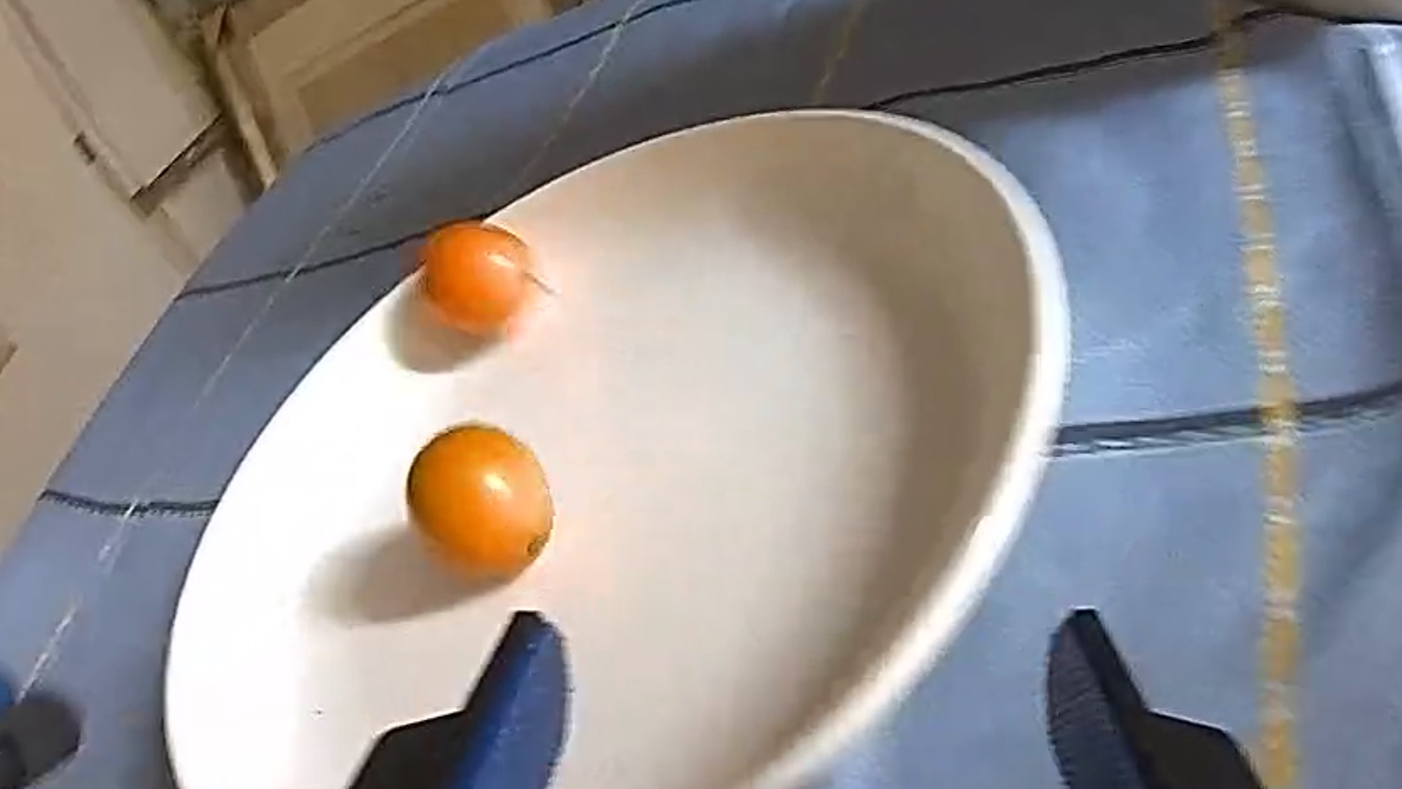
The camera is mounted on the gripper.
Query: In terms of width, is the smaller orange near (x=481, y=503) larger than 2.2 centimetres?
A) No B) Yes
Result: B)
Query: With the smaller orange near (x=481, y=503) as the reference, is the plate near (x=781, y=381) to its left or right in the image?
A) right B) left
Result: A)
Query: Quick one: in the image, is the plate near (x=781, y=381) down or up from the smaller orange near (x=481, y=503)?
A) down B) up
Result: B)
